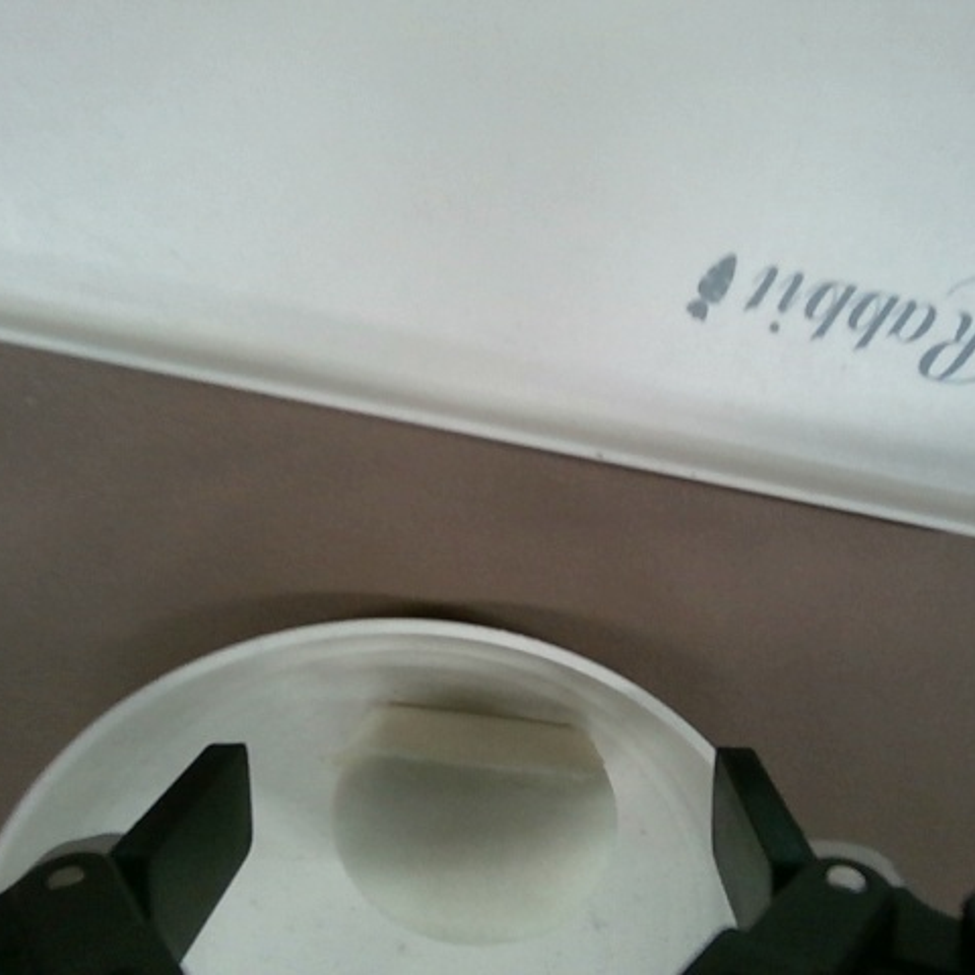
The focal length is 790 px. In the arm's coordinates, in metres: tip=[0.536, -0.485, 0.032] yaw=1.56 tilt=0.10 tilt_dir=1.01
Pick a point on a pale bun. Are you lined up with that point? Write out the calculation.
Pale bun: at (474, 864)
Going straight down, the gripper lands at: (480, 769)
Offset right in the picture ≈ -0.002 m
Offset up in the picture ≈ -0.023 m
Picture right, in the arm's axes = (cos(yaw), sin(yaw)) = (cos(1.56), sin(1.56)) = (0.011, 1.000)
Picture up, in the arm's axes = (-sin(yaw), cos(yaw)) = (-1.000, 0.011)
Move = offset right × picture right + offset up × picture up = -0.002 × (0.011, 1.000) + (-0.023) × (-1.000, 0.011) = (0.023, -0.002) m
New position = tip + move = (0.536, -0.485) + (0.023, -0.002) = (0.559, -0.487) m
Distance to move = √(0.023² + (-0.002)²) = 0.023 m
Lined up (within 0.02 m)? 0.023 ≥ 0.02, so no
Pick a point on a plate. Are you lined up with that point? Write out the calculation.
Plate: at (100, 781)
Going straight down, the gripper lands at: (480, 769)
Offset right in the picture ≈ -0.086 m
Offset up in the picture ≈ -0.003 m
Picture right, in the arm's axes = (cos(yaw), sin(yaw)) = (cos(1.56), sin(1.56)) = (0.011, 1.000)
Picture up, in the arm's axes = (-sin(yaw), cos(yaw)) = (-1.000, 0.011)
Move = offset right × picture right + offset up × picture up = -0.086 × (0.011, 1.000) + (-0.003) × (-1.000, 0.011) = (0.002, -0.086) m
New position = tip + move = (0.536, -0.485) + (0.002, -0.086) = (0.538, -0.571) m
Distance to move = √(0.002² + (-0.086)²) = 0.086 m
Lined up (within 0.02 m)? 0.086 ≥ 0.02, so no
